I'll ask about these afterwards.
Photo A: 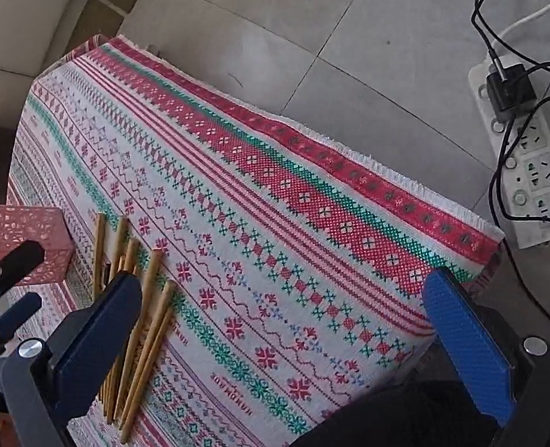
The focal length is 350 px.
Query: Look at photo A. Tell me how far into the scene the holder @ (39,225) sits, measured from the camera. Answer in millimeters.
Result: 341 mm.
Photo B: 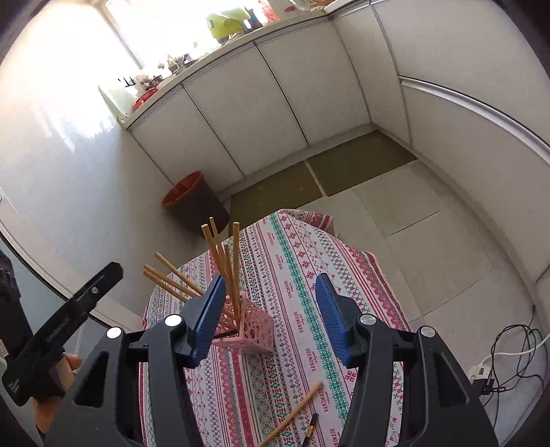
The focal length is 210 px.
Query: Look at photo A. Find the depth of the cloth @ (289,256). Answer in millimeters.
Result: 193 mm.
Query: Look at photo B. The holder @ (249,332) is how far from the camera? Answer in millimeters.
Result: 278 mm.
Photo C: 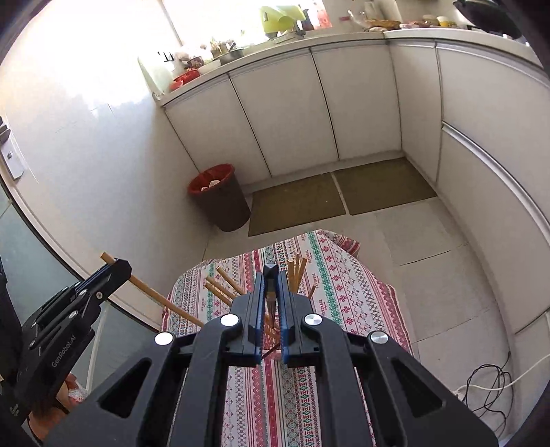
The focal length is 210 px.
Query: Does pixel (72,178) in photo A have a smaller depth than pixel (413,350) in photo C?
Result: Yes.
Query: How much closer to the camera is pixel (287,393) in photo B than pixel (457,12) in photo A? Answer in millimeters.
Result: 94 mm.
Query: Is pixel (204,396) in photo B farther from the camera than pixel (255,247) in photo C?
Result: No.
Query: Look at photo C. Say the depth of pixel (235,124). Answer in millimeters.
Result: 994 mm.
